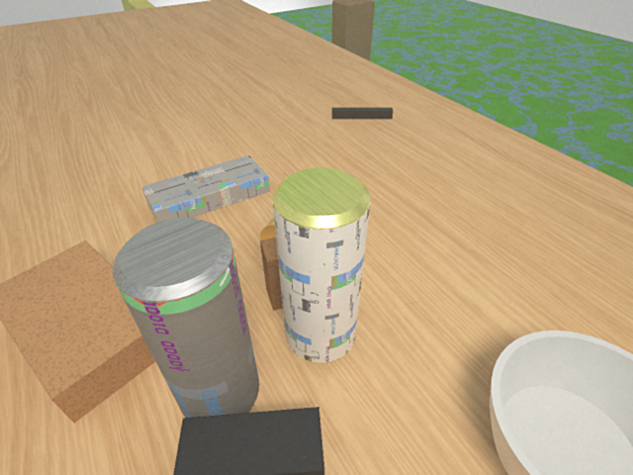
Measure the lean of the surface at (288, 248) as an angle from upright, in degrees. 0
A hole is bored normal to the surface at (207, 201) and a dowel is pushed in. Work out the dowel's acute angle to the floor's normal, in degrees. 89
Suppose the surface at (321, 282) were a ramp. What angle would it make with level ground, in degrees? 90
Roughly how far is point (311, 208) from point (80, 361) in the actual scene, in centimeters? 17.8
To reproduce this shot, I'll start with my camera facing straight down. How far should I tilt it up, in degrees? 48
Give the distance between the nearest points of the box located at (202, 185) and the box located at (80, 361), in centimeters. 6.5
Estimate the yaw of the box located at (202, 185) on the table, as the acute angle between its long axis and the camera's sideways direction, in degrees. 31
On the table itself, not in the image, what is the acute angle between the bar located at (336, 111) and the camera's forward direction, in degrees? 89
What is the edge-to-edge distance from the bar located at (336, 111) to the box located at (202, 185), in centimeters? 17.0
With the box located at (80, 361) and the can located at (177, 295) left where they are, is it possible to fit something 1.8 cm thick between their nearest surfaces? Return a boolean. True
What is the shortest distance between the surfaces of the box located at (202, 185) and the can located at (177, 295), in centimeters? 16.5
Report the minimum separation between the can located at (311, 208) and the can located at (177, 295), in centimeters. 2.9
